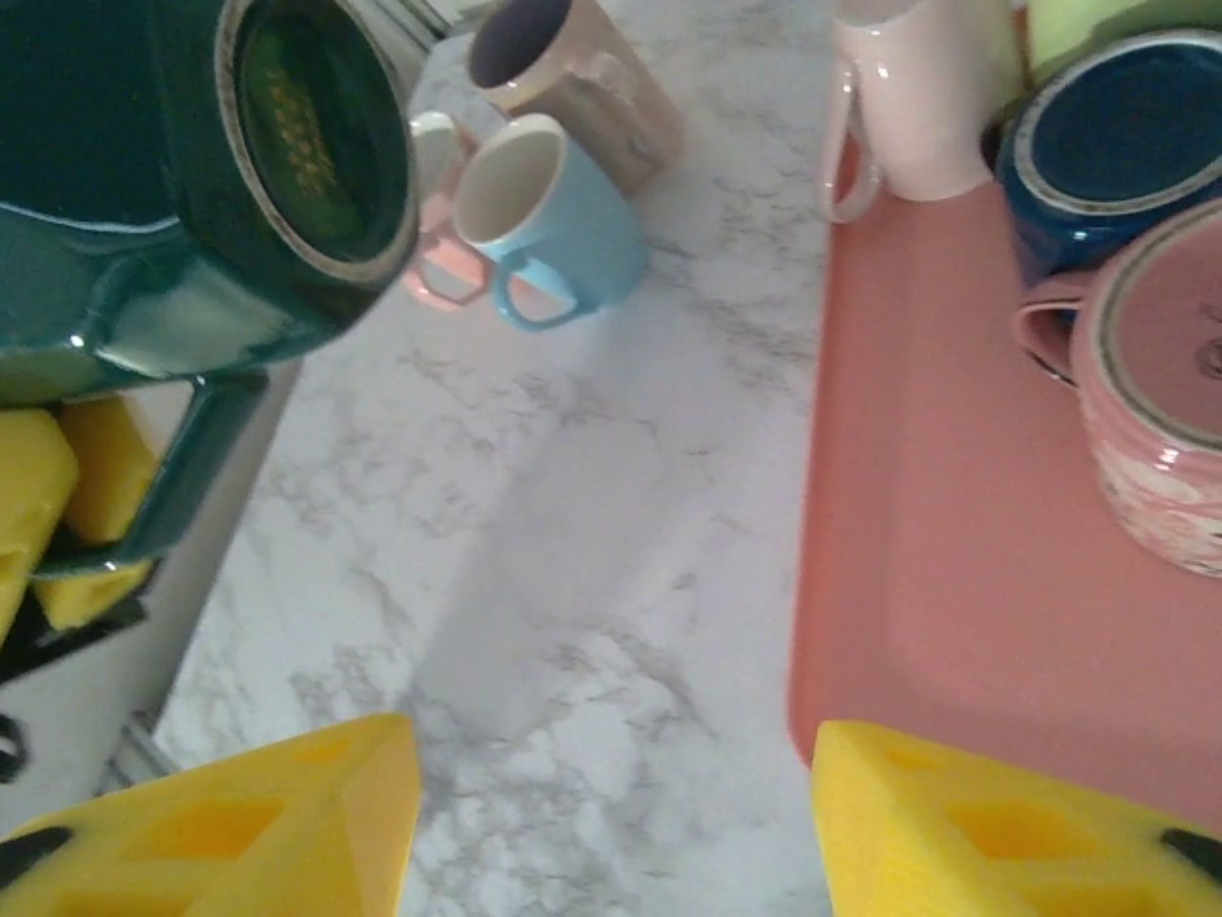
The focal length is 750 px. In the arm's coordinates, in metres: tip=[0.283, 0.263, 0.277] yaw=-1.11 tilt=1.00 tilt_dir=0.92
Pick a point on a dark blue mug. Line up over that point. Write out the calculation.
Dark blue mug: pixel (1114, 151)
Where the gripper would land: (1000, 788)
Offset right in the picture ≈ 0.088 m
Offset up in the picture ≈ 0.194 m
Picture right, in the arm's axes = (cos(yaw), sin(yaw)) = (cos(-1.11), sin(-1.11)) = (0.445, -0.896)
Picture up, in the arm's axes = (-sin(yaw), cos(yaw)) = (0.896, 0.445)
Move = offset right × picture right + offset up × picture up = 0.088 × (0.445, -0.896) + 0.194 × (0.896, 0.445) = (0.213, 0.007) m
New position = tip + move = (0.283, 0.263) + (0.213, 0.007) = (0.496, 0.270) m
Distance to move = √(0.213² + 0.007²) = 0.213 m
Lined up before the move (within 0.02 m)? 0.213 ≥ 0.02, so no
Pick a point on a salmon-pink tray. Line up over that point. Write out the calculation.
Salmon-pink tray: pixel (982, 612)
Where the gripper would land: (1000, 788)
Offset right in the picture ≈ 0.006 m (measured parallel to the ground, though from here the point appears left of the landing spot)
Offset up in the picture ≈ 0.066 m
Picture right, in the arm's axes = (cos(yaw), sin(yaw)) = (cos(-1.11), sin(-1.11)) = (0.445, -0.896)
Picture up, in the arm's axes = (-sin(yaw), cos(yaw)) = (0.896, 0.445)
Move = offset right × picture right + offset up × picture up = 0.006 × (0.445, -0.896) + 0.066 × (0.896, 0.445) = (0.062, 0.024) m
New position = tip + move = (0.283, 0.263) + (0.062, 0.024) = (0.345, 0.287) m
Distance to move = √(0.062² + 0.024²) = 0.066 m
Lined up before the move (within 0.02 m)? 0.066 ≥ 0.02, so no
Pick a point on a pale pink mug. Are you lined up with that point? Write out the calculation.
Pale pink mug: pixel (1127, 333)
Where the gripper would land: (1000, 788)
Offset right in the picture ≈ 0.073 m
Offset up in the picture ≈ 0.112 m
Picture right, in the arm's axes = (cos(yaw), sin(yaw)) = (cos(-1.11), sin(-1.11)) = (0.445, -0.896)
Picture up, in the arm's axes = (-sin(yaw), cos(yaw)) = (0.896, 0.445)
Move = offset right × picture right + offset up × picture up = 0.073 × (0.445, -0.896) + 0.112 × (0.896, 0.445) = (0.133, -0.016) m
New position = tip + move = (0.283, 0.263) + (0.133, -0.016) = (0.416, 0.247) m
Distance to move = √(0.133² + (-0.016)²) = 0.134 m
Lined up (within 0.02 m)? 0.134 ≥ 0.02, so no
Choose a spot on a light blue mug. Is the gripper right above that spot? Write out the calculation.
Light blue mug: pixel (545, 195)
Where the gripper would land: (1000, 788)
Offset right in the picture ≈ -0.146 m
Offset up in the picture ≈ 0.284 m
Picture right, in the arm's axes = (cos(yaw), sin(yaw)) = (cos(-1.11), sin(-1.11)) = (0.445, -0.896)
Picture up, in the arm's axes = (-sin(yaw), cos(yaw)) = (0.896, 0.445)
Move = offset right × picture right + offset up × picture up = -0.146 × (0.445, -0.896) + 0.284 × (0.896, 0.445) = (0.189, 0.257) m
New position = tip + move = (0.283, 0.263) + (0.189, 0.257) = (0.472, 0.520) m
Distance to move = √(0.189² + 0.257²) = 0.319 m
Lined up (within 0.02 m)? 0.319 ≥ 0.02, so no
